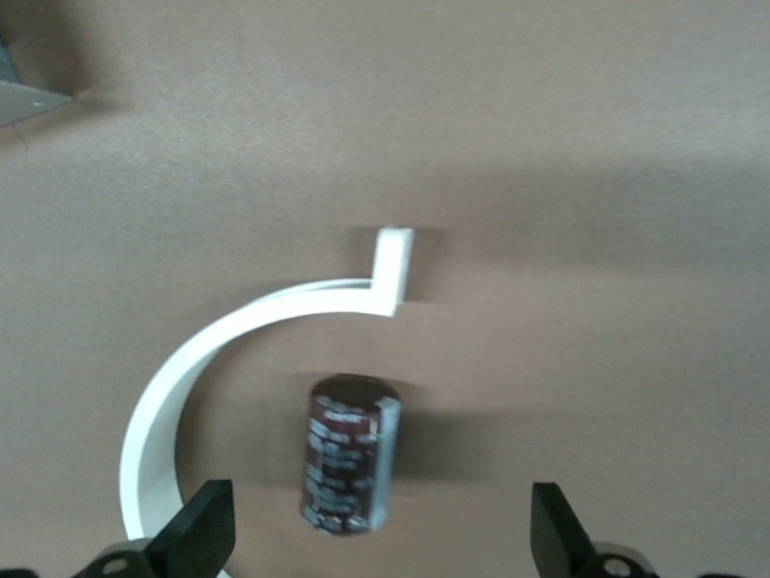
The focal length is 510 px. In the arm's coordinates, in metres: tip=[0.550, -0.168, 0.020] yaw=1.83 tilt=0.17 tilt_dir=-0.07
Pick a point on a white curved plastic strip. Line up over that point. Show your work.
White curved plastic strip: at (162, 392)
Going straight down, the gripper lands at: (383, 503)
Gap right in the image: about -0.069 m
Gap up in the image: about 0.040 m
Image right, in the arm's axes = (cos(yaw), sin(yaw)) = (cos(1.83), sin(1.83)) = (-0.256, 0.967)
Image up, in the arm's axes = (-sin(yaw), cos(yaw)) = (-0.967, -0.256)
Move = gap right * image right + gap up * image up = -0.069 * (-0.256, 0.967) + 0.040 * (-0.967, -0.256) = (-0.021, -0.077) m
Goal = tip + move = (0.550, -0.168) + (-0.021, -0.077) = (0.529, -0.245) m
Length of the move = sqrt((-0.021)^2 + (-0.077)^2) = 0.080 m
Already lined up (within 0.02 m)? 0.080 >= 0.02, so no
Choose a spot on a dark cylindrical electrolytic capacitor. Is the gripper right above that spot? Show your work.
Dark cylindrical electrolytic capacitor: at (347, 454)
Going straight down, the gripper lands at: (383, 503)
Gap right in the image: about -0.010 m
Gap up in the image: about 0.021 m
Image right, in the arm's axes = (cos(yaw), sin(yaw)) = (cos(1.83), sin(1.83)) = (-0.256, 0.967)
Image up, in the arm's axes = (-sin(yaw), cos(yaw)) = (-0.967, -0.256)
Move = gap right * image right + gap up * image up = -0.010 * (-0.256, 0.967) + 0.021 * (-0.967, -0.256) = (-0.018, -0.015) m
Goal = tip + move = (0.550, -0.168) + (-0.018, -0.015) = (0.532, -0.183) m
Length of the move = sqrt((-0.018)^2 + (-0.015)^2) = 0.023 m
Lined up (within 0.02 m)? 0.023 >= 0.02, so no
